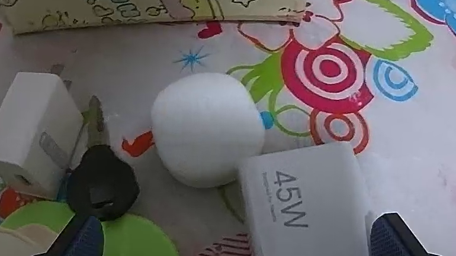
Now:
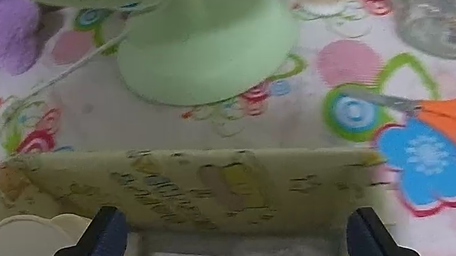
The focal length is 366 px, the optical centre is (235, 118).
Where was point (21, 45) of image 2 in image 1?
out of view
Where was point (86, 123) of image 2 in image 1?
out of view
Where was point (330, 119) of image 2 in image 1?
out of view
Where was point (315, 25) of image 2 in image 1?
out of view
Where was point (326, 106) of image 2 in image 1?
out of view
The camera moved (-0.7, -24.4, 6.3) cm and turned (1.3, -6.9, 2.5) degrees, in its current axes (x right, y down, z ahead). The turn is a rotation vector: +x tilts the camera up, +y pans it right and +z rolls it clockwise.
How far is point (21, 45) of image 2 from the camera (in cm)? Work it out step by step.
In image 1: out of view, so can't triangulate
Depth by eye ≈ 34.6 cm
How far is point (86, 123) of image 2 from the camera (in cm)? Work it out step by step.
In image 1: out of view, so can't triangulate
Depth by eye ≈ 30.6 cm
